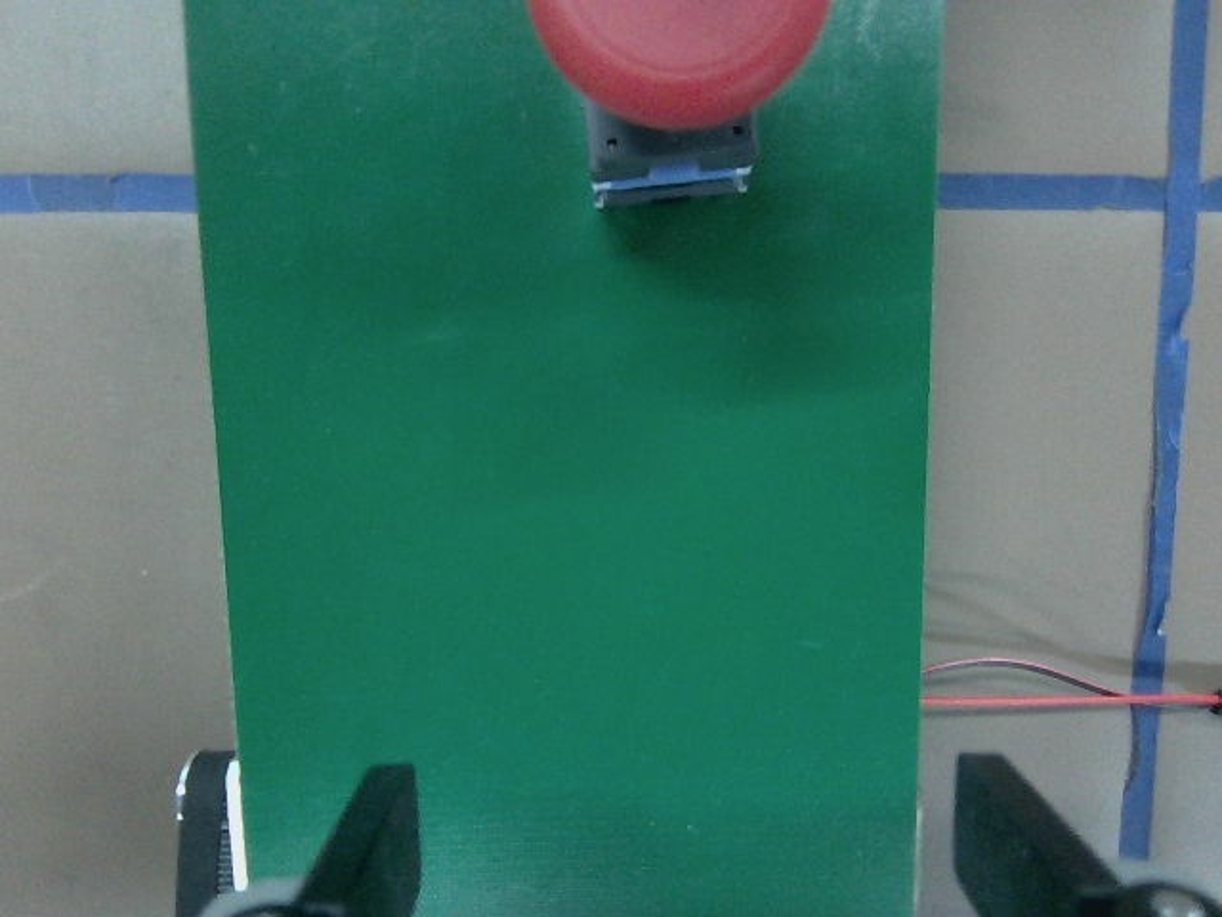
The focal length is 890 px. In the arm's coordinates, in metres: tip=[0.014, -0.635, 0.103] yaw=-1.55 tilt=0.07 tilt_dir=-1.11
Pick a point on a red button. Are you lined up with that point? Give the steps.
Red button: at (678, 58)
Where the gripper would land: (660, 710)
Offset right in the image ≈ -0.003 m
Offset up in the image ≈ 0.113 m
Image right, in the arm's axes = (cos(yaw), sin(yaw)) = (cos(-1.55), sin(-1.55)) = (0.021, -1.000)
Image up, in the arm's axes = (-sin(yaw), cos(yaw)) = (1.000, 0.021)
Move = offset right · image right + offset up · image up = -0.003 · (0.021, -1.000) + 0.113 · (1.000, 0.021) = (0.113, 0.005) m
New position = tip + move = (0.014, -0.635) + (0.113, 0.005) = (0.127, -0.630) m
Distance to move = √(0.113² + 0.005²) = 0.113 m
Lined up (within 0.02 m)? 0.113 ≥ 0.02, so no
